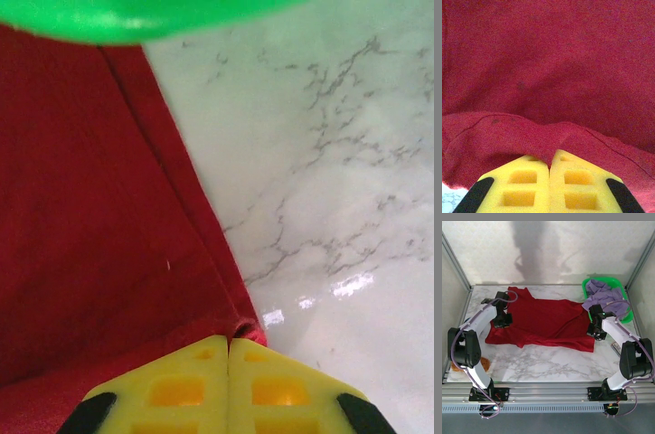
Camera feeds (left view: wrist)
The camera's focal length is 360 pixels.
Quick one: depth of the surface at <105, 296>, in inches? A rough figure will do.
Close to 6 in.
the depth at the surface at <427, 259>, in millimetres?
Depth: 152 mm.
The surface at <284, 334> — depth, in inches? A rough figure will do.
That's 6 in.
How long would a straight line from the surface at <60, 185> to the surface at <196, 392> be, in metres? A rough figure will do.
Approximately 0.11 m.
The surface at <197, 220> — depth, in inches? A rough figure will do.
Maybe 6 in.
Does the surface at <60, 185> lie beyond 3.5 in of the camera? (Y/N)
Y.
